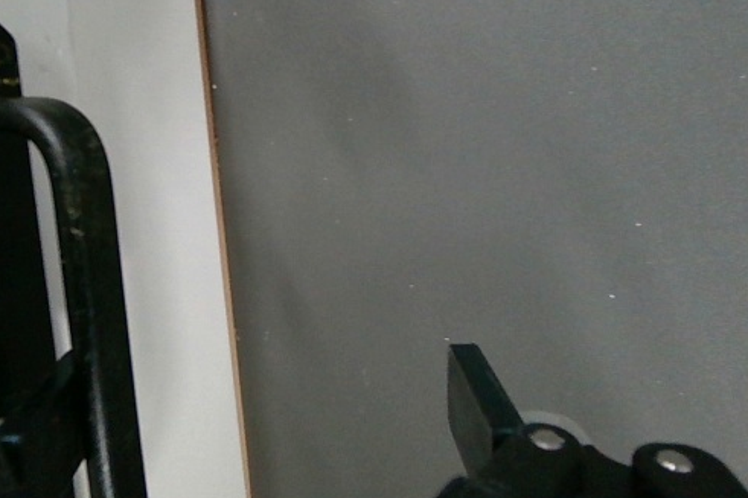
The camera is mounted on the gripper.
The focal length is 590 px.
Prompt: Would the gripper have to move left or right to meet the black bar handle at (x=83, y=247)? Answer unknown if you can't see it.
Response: left

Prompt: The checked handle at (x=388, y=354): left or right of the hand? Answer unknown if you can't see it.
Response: unknown

